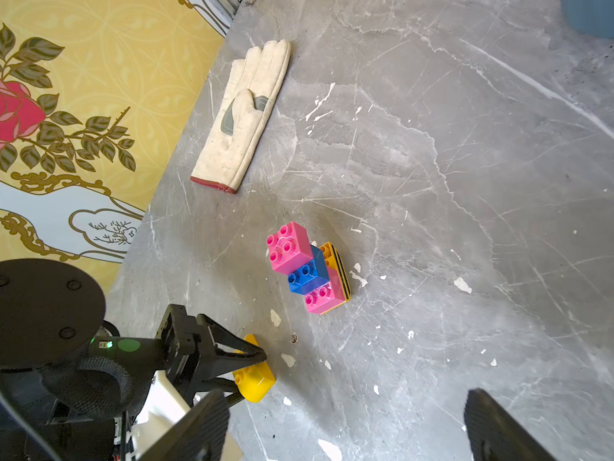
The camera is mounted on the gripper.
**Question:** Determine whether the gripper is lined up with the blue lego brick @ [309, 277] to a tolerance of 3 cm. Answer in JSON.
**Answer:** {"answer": false}

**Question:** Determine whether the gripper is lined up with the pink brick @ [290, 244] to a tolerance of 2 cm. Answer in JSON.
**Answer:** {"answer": false}

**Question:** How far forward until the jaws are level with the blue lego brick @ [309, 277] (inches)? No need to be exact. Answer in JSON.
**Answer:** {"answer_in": 6}

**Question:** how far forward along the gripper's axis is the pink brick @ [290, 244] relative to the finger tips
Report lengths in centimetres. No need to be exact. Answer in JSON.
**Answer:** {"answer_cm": 14}

